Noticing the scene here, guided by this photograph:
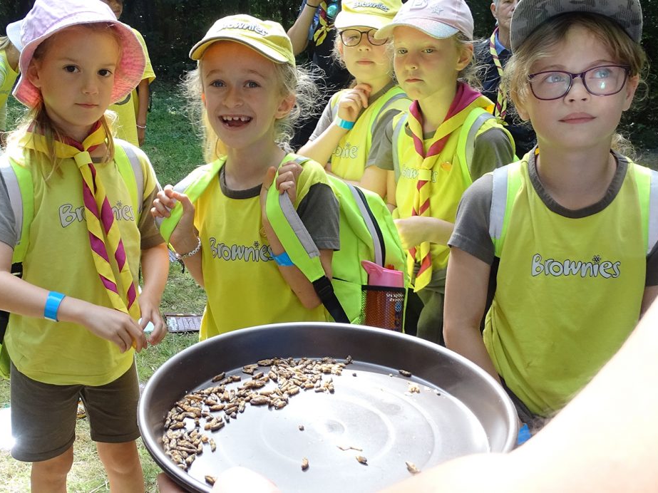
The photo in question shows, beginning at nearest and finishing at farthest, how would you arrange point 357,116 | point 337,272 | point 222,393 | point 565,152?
1. point 222,393
2. point 565,152
3. point 337,272
4. point 357,116

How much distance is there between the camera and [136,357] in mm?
4300

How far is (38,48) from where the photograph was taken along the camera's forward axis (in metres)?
2.39

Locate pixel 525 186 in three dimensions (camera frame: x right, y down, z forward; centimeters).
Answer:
(60, -18, 206)

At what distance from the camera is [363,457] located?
49.4 inches

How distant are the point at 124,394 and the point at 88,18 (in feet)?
4.58

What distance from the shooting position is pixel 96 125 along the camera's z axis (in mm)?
2521

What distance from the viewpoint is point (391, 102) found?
140 inches

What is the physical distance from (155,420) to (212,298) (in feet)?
3.65

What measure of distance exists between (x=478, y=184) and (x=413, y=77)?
1.13 metres

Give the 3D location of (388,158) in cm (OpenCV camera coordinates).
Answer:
(30, -44, 338)

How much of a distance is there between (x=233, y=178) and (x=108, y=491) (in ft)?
5.66

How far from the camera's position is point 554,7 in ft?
6.56

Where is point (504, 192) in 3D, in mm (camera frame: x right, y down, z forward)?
(535, -164, 2045)

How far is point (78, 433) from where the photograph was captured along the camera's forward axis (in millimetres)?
3598

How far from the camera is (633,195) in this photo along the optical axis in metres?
1.96

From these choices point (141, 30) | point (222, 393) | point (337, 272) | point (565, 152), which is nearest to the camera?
point (222, 393)

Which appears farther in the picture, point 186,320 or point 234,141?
point 186,320

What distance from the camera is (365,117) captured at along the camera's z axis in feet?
11.9

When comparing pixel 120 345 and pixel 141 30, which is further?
pixel 141 30

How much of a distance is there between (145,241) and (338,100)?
4.94 ft

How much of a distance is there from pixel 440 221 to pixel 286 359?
55.3 inches

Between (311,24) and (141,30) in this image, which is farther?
(141,30)
